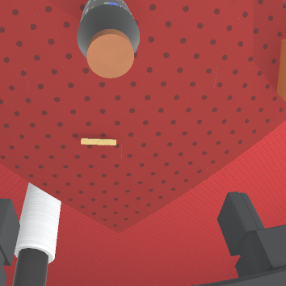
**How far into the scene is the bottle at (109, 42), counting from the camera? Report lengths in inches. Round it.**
About 6 inches

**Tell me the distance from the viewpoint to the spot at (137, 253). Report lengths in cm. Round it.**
About 218 centimetres

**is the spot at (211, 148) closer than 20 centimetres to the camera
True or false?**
False

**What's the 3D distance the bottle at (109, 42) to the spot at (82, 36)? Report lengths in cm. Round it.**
About 4 centimetres

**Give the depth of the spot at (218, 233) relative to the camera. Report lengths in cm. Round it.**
About 215 centimetres

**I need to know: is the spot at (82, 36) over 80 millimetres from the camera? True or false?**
True

